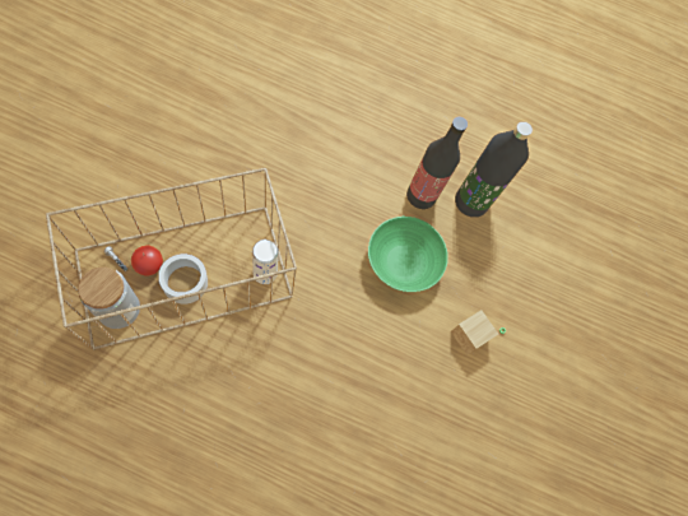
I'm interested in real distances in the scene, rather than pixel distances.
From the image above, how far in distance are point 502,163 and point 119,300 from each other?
2.631ft

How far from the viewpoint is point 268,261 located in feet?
3.761

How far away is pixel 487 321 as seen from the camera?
1.234 metres

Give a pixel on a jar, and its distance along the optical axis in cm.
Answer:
(107, 296), 106.3 cm

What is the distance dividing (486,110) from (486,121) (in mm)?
37

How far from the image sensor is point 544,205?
4.708ft

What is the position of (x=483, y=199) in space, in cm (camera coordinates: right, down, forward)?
(31.9, -13.4, 131.1)

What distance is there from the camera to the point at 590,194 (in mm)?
1465

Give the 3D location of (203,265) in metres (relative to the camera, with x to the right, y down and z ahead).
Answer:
(-0.297, 0.016, 1.214)

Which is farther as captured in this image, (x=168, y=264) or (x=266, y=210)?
(x=266, y=210)

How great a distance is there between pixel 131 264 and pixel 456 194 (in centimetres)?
76.3

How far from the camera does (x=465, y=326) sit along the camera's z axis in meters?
1.223

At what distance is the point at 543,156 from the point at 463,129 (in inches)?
18.47

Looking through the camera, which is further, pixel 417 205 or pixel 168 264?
pixel 417 205

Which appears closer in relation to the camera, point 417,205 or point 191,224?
point 191,224

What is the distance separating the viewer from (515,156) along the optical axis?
116.4 cm

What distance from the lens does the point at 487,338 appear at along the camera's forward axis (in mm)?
1220

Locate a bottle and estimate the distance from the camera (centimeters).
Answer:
[493, 171], 120.9 centimeters

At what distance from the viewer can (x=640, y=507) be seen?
1.190 metres
